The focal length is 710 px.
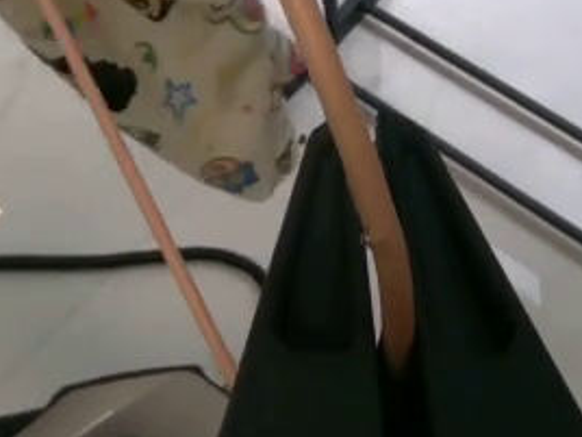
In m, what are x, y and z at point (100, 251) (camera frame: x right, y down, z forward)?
(-0.305, 0.050, 1.155)

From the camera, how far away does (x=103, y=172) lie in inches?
46.57

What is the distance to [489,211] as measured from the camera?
109.9 cm

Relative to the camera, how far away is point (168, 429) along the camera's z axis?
821 millimetres

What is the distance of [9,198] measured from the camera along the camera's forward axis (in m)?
1.189

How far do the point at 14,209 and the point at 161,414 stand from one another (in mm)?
533

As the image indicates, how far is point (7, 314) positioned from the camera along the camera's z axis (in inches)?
45.47

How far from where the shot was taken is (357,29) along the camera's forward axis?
1227 mm

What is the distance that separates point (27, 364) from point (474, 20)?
0.932 m

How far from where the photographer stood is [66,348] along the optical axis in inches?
44.42

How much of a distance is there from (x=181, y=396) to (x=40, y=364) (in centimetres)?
40.2

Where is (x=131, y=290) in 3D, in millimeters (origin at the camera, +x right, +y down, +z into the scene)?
(-252, 111, 1143)

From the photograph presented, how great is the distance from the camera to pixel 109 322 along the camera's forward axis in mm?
1131

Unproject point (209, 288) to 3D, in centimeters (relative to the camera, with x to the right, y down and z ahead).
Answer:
(-12.6, 10.5, 111.8)

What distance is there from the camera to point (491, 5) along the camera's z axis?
1.215 meters
